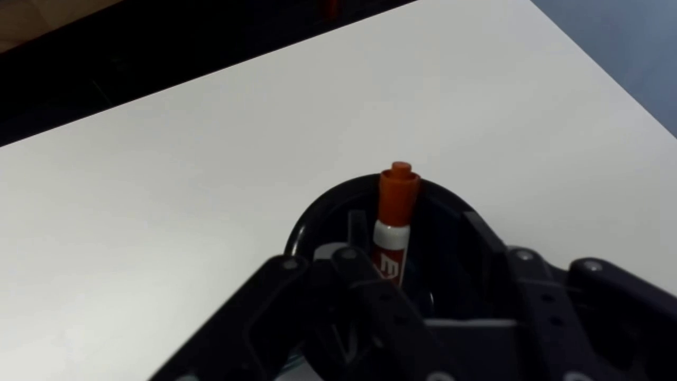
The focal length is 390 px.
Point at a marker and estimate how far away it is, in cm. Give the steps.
Pixel: (400, 181)
Endpoints: (377, 219), (409, 225)
Size in pixels = √((409 - 377)² + (225 - 219)²) = 33 px
True size ≈ 1.5 cm
Depth = focal length · true size / size in pixels = 390 · 1.5 / 33 = 17.7 cm
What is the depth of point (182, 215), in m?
0.269
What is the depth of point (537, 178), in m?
0.307
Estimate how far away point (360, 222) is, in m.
0.152
